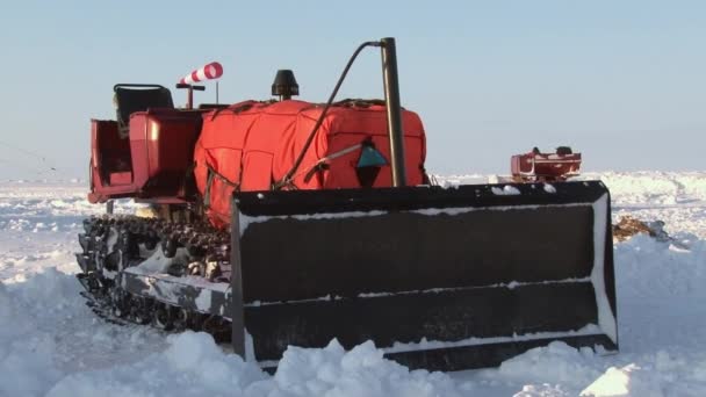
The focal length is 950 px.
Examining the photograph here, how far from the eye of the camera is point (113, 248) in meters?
8.56

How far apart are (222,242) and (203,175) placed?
3.18 ft

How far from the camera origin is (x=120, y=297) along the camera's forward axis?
8055 millimetres

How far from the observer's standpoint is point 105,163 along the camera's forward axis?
8914 millimetres

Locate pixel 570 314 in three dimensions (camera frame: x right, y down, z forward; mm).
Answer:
(1311, 696, 5730)

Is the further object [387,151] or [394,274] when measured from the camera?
[387,151]

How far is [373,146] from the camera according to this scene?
6.22m

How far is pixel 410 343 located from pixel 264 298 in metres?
0.88

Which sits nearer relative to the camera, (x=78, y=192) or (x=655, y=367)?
(x=655, y=367)

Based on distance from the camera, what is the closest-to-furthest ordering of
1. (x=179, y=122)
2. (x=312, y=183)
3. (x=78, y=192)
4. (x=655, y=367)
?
(x=655, y=367) < (x=312, y=183) < (x=179, y=122) < (x=78, y=192)

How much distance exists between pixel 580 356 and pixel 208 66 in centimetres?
433

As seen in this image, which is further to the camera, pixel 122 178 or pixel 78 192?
pixel 78 192

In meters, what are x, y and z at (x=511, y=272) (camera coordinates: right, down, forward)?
(0.94, 0.44, 5.63)

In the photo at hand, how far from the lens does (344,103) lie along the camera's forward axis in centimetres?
645

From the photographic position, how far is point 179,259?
24.2 feet

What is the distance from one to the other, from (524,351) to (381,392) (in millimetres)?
1620

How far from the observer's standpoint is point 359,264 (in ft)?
17.5

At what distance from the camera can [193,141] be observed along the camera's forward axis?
765 centimetres

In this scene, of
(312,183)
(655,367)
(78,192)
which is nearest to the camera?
(655,367)

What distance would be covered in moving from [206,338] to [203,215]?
10.0 feet

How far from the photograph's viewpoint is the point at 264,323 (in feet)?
16.8

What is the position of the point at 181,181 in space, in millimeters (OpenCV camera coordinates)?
(-1402, -138, 7793)

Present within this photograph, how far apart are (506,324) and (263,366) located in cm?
148
